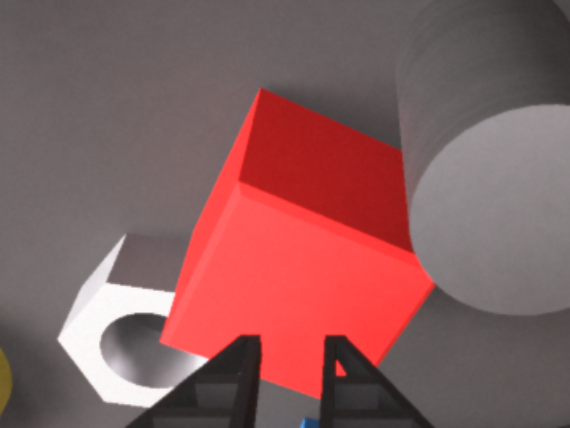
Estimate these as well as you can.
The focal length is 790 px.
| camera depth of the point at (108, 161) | 188 millimeters |
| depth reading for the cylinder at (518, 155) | 113 millimeters |
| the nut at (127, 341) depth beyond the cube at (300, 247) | 62 millimeters |
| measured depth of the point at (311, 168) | 154 millimeters |
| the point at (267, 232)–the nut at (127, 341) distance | 79 millimeters |
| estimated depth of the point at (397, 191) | 162 millimeters |
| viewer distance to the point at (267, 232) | 143 millimeters |
